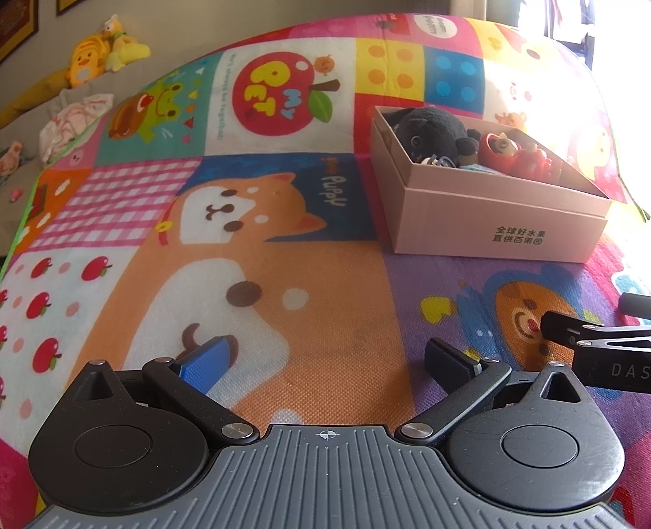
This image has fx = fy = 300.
Compare the depth of the point at (434, 304) and the point at (503, 350). Which is farther?
=> The point at (434, 304) is more distant.
The point at (161, 332) is less than 30 cm from camera, true? True or false?
=> True.
How far are the point at (582, 327) and the point at (434, 304) from each other?
=> It's about 9.3 cm.
Which is closer to where the photo was taken from, the point at (115, 357) or the point at (582, 327)?
=> It looks like the point at (582, 327) is nearer.
